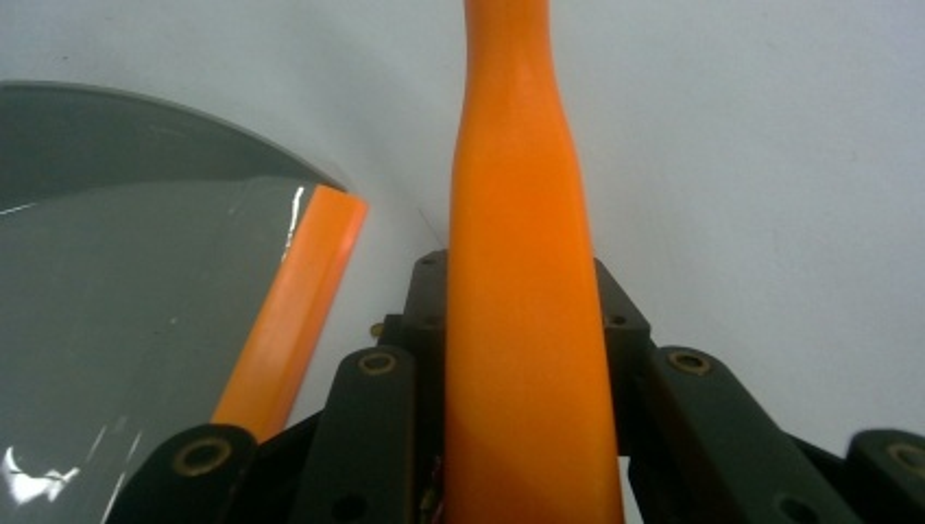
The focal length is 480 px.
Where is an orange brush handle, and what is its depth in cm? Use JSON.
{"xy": [531, 439], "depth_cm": 6.5}
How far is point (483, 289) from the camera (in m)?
0.074
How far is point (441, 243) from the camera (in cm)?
14.7
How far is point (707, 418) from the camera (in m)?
0.060
